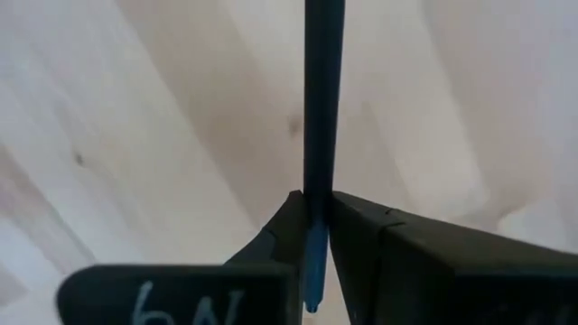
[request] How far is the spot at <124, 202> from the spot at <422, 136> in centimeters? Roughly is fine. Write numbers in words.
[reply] Eighteen centimetres
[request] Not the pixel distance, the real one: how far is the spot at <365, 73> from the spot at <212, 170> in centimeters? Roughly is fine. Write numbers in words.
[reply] Ten centimetres
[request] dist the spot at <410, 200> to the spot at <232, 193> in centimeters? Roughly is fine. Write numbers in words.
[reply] Eleven centimetres
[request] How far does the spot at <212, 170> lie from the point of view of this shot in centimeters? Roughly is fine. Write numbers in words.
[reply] Seventeen centimetres
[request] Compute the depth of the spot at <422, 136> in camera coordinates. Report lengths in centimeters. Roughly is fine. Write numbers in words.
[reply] Seventeen centimetres
